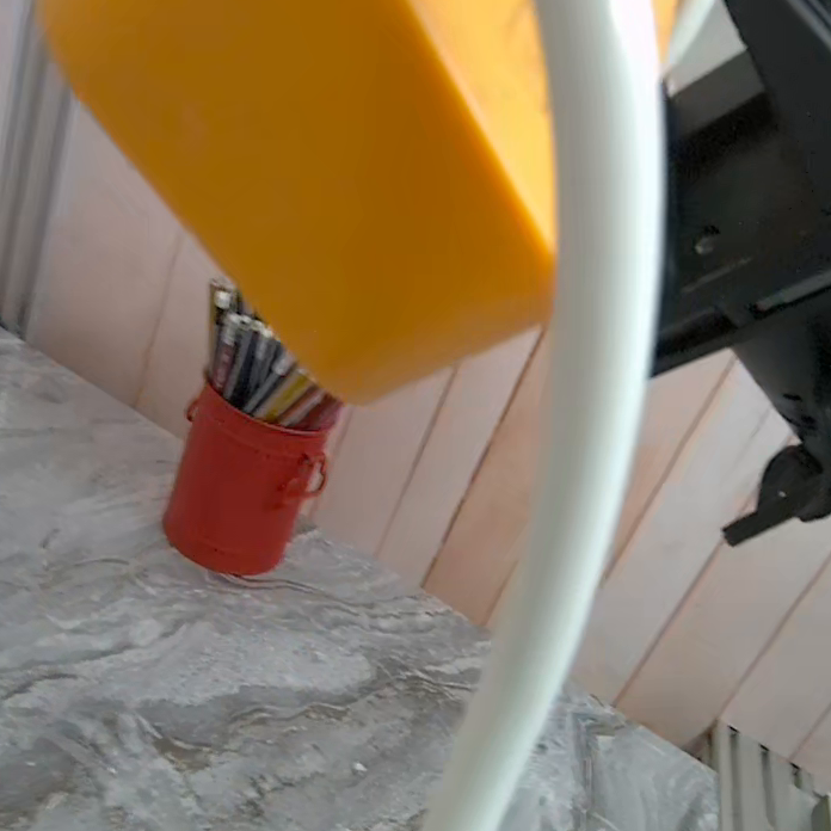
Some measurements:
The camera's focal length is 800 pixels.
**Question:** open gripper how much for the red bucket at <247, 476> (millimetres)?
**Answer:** ~82 millimetres.

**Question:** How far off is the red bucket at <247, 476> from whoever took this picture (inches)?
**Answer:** ~20.6 inches.

